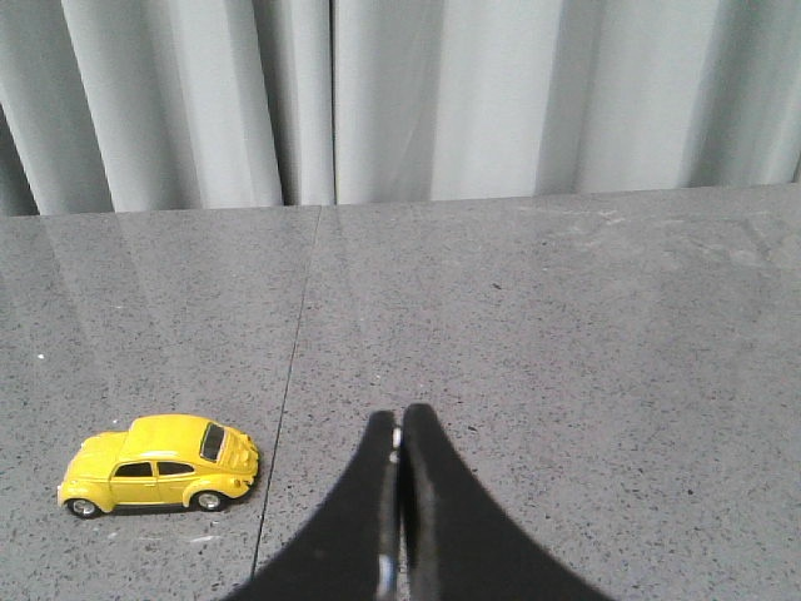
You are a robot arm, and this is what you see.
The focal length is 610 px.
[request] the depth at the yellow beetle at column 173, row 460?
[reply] 13 inches
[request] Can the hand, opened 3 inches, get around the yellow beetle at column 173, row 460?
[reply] yes
